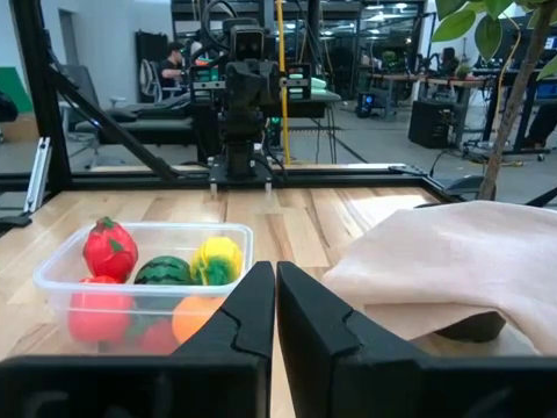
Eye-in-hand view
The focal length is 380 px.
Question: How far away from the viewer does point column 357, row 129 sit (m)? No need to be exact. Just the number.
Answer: 5.15

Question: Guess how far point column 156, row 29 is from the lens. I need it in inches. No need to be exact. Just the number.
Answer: 174

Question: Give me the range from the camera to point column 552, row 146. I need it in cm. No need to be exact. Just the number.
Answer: 461

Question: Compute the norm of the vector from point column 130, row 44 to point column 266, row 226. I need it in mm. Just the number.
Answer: 4624

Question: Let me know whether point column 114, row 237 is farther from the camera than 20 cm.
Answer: yes

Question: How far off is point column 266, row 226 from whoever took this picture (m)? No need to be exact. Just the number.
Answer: 0.59

